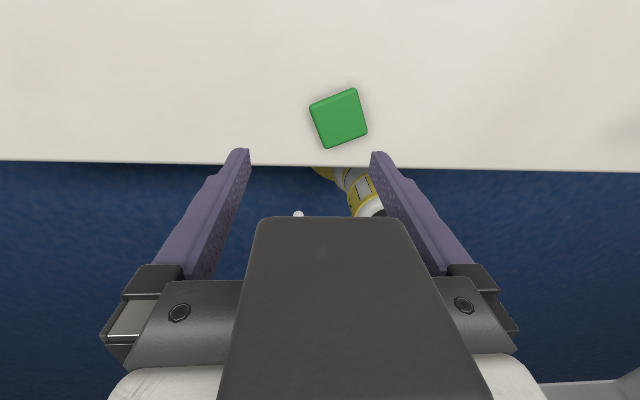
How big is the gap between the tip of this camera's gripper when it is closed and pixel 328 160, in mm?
144

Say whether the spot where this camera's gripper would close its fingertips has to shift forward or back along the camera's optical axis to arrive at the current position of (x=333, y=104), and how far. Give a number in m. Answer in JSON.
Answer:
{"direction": "forward", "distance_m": 0.093}

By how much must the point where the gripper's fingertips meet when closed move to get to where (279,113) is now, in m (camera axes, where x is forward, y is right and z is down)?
(0.105, -0.039, -0.070)

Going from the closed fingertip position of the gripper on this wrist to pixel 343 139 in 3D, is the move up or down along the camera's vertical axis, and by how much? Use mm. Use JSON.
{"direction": "up", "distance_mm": 43}

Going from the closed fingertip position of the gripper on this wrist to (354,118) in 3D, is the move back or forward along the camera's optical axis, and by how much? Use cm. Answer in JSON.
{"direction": "forward", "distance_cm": 10.3}

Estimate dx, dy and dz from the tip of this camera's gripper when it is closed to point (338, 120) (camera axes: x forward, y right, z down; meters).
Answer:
(0.103, 0.026, -0.061)

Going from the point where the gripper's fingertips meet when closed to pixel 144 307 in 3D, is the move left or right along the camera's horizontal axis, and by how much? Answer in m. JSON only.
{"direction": "left", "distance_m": 0.040}

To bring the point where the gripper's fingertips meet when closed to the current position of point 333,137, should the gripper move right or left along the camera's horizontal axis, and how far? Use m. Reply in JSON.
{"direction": "right", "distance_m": 0.021}

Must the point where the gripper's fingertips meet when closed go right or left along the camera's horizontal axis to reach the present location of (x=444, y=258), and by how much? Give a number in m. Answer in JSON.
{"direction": "right", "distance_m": 0.050}

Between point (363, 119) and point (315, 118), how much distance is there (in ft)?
0.176

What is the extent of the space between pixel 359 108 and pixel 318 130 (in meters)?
0.050

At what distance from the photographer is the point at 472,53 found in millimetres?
249

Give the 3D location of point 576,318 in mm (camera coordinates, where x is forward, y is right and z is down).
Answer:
(2140, 2249, 1039)

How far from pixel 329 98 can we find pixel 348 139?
5.0cm

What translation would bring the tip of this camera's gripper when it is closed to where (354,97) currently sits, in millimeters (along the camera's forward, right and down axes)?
(90, 42, -81)

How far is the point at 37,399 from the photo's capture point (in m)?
2.435

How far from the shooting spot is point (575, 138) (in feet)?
1.019

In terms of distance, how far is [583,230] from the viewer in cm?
150.4

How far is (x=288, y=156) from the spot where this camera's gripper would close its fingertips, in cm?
14.1

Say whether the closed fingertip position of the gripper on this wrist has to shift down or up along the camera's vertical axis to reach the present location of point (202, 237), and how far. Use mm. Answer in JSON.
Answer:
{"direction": "down", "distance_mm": 40}
